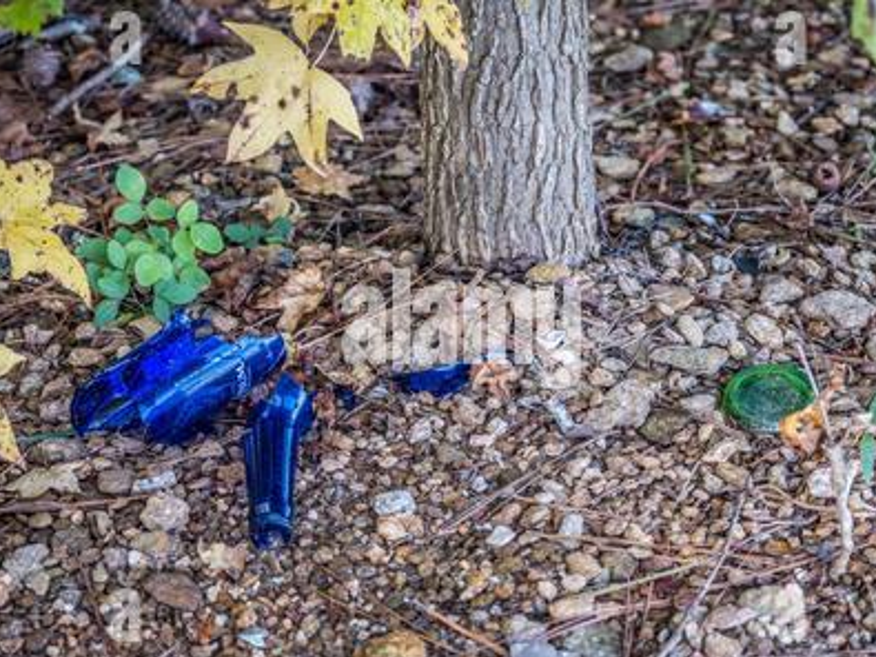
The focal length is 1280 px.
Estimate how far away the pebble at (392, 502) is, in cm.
202.1
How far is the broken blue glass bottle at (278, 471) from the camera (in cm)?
204.1
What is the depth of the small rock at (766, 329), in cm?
226.6
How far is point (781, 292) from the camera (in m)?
2.344
